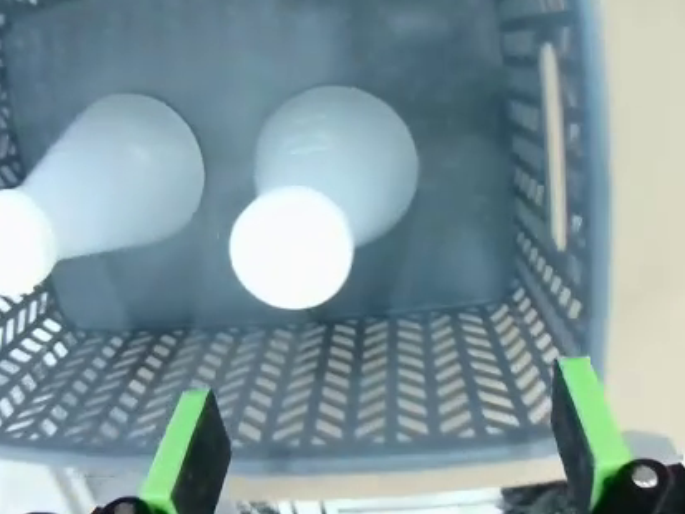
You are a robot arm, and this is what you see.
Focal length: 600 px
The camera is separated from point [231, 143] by 31 centimetres.
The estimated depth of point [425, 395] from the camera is 26 centimetres.
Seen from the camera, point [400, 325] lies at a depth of 33 centimetres.
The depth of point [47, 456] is 25 centimetres.
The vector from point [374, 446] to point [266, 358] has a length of 10 centimetres.
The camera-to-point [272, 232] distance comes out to 18 centimetres.
